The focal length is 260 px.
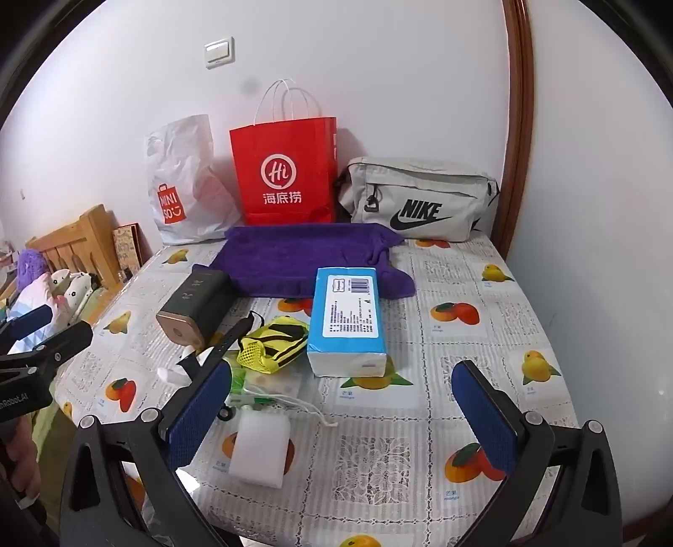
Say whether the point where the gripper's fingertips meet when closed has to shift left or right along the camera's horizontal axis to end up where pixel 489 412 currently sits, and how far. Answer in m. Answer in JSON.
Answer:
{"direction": "right", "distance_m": 0.050}

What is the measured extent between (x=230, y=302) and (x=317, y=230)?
0.261 m

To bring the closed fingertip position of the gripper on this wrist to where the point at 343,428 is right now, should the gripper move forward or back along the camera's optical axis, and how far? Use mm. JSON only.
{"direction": "forward", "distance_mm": 128}

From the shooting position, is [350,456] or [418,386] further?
[418,386]

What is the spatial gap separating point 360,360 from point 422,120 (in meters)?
0.602

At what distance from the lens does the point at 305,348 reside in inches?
12.40

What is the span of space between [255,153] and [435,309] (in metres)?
0.500

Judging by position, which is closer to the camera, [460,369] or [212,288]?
[460,369]

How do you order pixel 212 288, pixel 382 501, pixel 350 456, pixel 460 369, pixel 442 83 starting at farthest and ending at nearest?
1. pixel 442 83
2. pixel 212 288
3. pixel 350 456
4. pixel 382 501
5. pixel 460 369

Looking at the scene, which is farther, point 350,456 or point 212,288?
point 212,288

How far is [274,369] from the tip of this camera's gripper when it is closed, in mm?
171

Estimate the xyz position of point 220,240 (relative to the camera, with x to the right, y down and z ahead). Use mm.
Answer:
(-316, -119, 615)

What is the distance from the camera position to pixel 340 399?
0.285m

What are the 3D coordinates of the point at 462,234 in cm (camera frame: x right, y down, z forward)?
(29.1, -12.5, 57.0)

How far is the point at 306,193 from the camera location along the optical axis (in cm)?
56.4

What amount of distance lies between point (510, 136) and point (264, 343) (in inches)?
30.32

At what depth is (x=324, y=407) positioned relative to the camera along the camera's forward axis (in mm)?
277

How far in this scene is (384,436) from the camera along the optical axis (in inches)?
9.75

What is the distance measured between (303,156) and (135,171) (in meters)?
0.670

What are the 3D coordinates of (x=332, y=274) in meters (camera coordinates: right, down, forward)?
(-0.014, -0.018, 0.382)

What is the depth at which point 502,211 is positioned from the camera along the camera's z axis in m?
0.644

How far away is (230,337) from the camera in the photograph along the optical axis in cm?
29.9

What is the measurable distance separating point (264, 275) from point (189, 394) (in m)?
0.424

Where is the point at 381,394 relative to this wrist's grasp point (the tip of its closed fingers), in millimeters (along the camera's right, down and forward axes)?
(46, 93, 162)

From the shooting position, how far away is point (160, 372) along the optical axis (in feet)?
0.949

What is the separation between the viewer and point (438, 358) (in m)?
0.328

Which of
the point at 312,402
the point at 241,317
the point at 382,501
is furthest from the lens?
the point at 241,317
